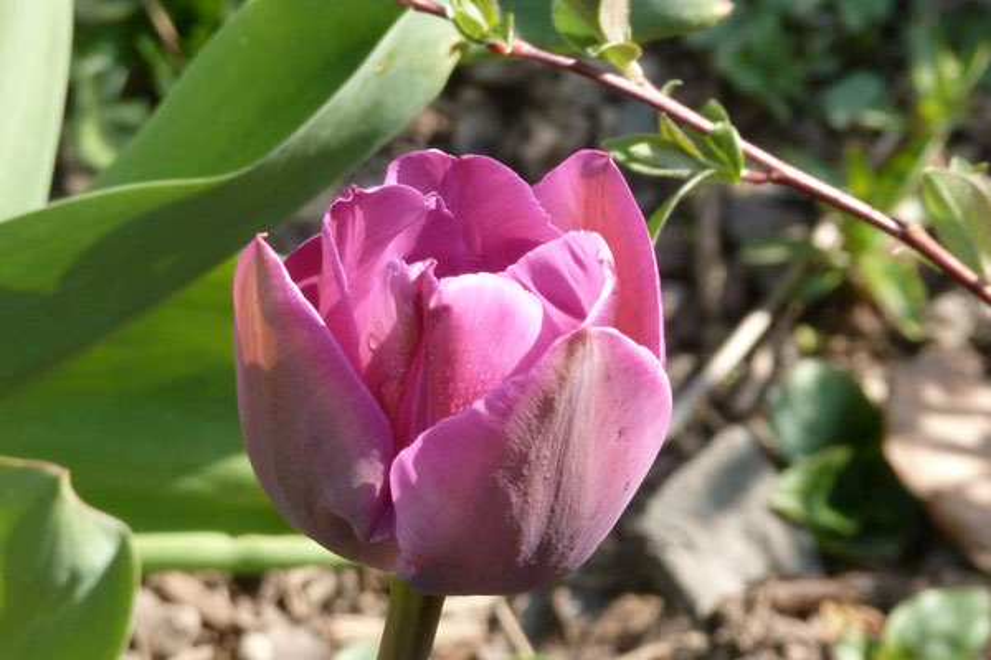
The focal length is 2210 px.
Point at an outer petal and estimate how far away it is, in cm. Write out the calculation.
Location: (308, 416)
Opposite edges: (245, 251), (364, 561)
Size in pixels = √((364 − 245)² + (561 − 251)²) = 332 px
Actual size ≈ 3.9 cm
Depth = focal length × actual size ÷ size in pixels = 2210 × 3.9 ÷ 332 = 26.0 cm
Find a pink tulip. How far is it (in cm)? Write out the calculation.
Location: (456, 370)
Opposite edges: (294, 525), (635, 205)
Size in pixels = √((635 − 294)² + (525 − 205)²) = 468 px
Actual size ≈ 5.5 cm
Depth = focal length × actual size ÷ size in pixels = 2210 × 5.5 ÷ 468 = 26.0 cm
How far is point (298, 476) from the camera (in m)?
0.260
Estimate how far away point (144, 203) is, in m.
0.306
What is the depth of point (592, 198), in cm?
26.9
